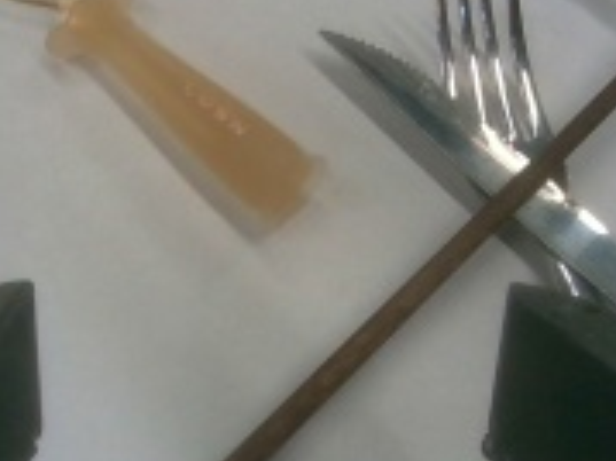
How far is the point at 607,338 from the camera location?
88 mm

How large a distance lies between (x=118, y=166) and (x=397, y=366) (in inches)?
3.24

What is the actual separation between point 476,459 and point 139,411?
7.3 cm

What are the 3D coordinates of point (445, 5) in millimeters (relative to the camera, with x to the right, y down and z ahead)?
(35, -60, 211)

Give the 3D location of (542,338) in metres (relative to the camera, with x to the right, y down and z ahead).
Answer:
(0.027, 0.013, 0.092)

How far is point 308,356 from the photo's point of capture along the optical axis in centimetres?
16.8

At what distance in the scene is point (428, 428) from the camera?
0.164m

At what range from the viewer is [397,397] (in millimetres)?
166

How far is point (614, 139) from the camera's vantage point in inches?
7.77

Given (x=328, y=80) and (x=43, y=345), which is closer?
(x=43, y=345)

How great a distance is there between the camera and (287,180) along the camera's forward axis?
17.0cm

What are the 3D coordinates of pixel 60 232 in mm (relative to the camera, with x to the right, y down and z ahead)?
(-60, 0, 175)

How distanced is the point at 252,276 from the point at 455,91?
0.072 m

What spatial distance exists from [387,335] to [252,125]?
2.21 inches

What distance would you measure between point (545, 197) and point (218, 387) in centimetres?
8.8

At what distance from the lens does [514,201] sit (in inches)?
7.18

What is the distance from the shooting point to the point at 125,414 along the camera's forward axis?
0.520 ft

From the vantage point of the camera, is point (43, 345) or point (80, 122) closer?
point (43, 345)

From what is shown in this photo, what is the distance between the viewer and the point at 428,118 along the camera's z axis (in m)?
0.191

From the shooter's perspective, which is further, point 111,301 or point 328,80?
point 328,80

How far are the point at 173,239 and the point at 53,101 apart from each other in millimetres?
51
